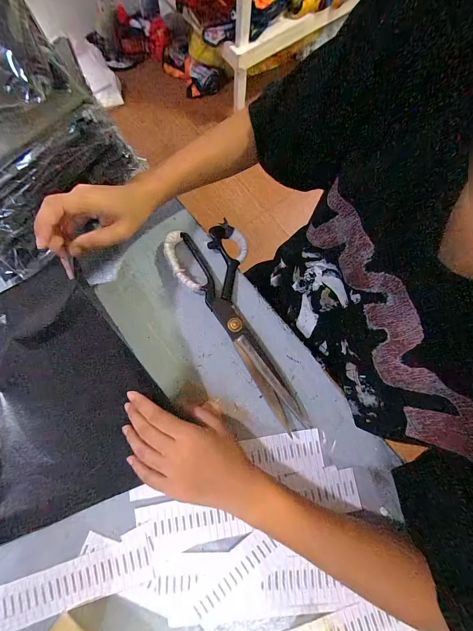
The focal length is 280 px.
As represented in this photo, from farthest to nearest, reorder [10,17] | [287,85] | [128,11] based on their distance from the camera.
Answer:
[128,11]
[287,85]
[10,17]

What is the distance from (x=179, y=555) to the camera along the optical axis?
30.9 centimetres

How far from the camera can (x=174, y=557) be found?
309 millimetres

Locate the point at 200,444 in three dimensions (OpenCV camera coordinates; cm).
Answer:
(-3.6, 12.8, 27.8)

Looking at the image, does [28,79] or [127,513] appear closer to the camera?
[28,79]

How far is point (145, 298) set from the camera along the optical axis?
37.7 centimetres

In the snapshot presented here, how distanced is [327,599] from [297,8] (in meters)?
1.536

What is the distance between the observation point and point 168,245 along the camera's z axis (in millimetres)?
375

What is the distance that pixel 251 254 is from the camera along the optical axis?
123.0 centimetres

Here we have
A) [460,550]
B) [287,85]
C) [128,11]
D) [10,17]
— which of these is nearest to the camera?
[10,17]

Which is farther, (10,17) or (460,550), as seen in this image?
(460,550)

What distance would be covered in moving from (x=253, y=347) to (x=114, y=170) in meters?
0.283

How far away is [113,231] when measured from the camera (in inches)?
11.81

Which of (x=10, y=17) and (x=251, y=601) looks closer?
(x=10, y=17)

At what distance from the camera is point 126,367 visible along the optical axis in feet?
1.101

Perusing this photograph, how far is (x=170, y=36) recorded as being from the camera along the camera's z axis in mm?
1169

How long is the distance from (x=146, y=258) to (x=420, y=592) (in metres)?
0.457

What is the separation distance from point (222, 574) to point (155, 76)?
1867 mm

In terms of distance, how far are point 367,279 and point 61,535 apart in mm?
430

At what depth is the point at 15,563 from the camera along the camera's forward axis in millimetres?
301

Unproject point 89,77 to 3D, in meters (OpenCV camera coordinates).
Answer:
(-0.638, -1.036, 1.226)

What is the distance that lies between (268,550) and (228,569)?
0.156ft

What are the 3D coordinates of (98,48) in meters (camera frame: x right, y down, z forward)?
(-0.664, -1.283, 1.355)
